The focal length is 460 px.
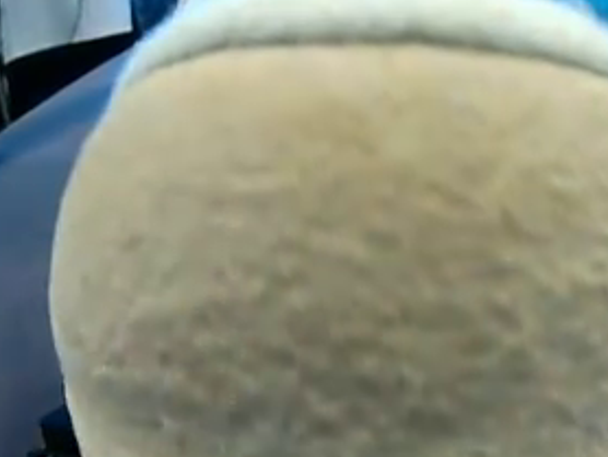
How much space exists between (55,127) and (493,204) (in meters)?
0.480

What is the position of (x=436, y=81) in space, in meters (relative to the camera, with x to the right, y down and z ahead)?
(0.012, -0.013, 0.038)

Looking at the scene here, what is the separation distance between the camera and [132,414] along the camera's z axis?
46mm

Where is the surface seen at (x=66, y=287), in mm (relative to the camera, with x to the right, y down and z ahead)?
(-29, 7, 50)

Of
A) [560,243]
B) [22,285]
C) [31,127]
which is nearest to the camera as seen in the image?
[560,243]

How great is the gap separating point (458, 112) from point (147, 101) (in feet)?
0.101

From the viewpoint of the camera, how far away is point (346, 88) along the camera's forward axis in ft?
0.129

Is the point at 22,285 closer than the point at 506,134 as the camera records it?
No

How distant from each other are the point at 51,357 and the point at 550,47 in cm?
19.2

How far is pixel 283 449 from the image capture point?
41 mm

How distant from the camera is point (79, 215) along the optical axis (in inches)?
1.89

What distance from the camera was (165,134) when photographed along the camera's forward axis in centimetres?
4.3

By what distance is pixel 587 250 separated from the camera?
3.6 cm

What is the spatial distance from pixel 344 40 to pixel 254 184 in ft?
0.053

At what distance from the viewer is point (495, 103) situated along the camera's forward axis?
3.8cm

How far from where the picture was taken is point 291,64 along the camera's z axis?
0.135 feet

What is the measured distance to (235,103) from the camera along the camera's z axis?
0.041 m

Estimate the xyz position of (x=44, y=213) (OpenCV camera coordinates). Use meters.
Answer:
(-0.169, -0.008, 0.264)

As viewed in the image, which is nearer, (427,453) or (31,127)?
(427,453)

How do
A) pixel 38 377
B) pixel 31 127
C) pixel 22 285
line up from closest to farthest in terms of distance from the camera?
1. pixel 38 377
2. pixel 22 285
3. pixel 31 127

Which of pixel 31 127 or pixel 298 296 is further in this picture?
pixel 31 127

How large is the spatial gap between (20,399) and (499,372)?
17.5 cm
